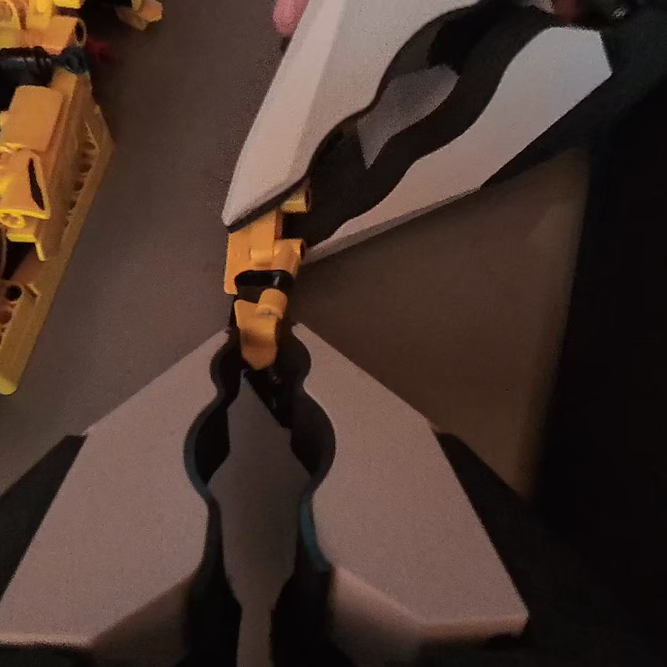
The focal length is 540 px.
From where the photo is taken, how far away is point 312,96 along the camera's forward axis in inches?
5.36

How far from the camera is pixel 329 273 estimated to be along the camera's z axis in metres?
0.18

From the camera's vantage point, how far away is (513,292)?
18.6 centimetres

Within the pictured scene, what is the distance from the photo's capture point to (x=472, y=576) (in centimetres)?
7.1

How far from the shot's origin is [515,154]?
0.16 meters

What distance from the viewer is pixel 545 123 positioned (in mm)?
161

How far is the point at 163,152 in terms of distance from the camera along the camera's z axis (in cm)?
20.1

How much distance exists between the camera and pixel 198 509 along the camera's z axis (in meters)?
0.08
